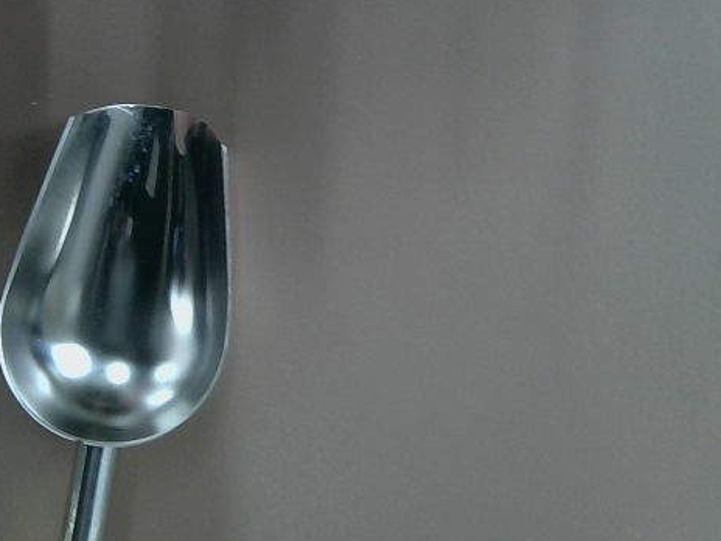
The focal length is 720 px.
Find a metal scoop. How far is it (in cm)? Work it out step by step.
Location: (112, 324)
Edges: (2, 367), (216, 374)
Apparent size = √((216 − 2)² + (374 − 367)²) = 214 px
Real size ≈ 9.2 cm
Depth = focal length × real size ÷ apparent size = 720 × 9.2 ÷ 214 = 31.0 cm
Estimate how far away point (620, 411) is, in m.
0.34
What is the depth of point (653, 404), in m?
0.34
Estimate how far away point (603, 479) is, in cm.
35.0
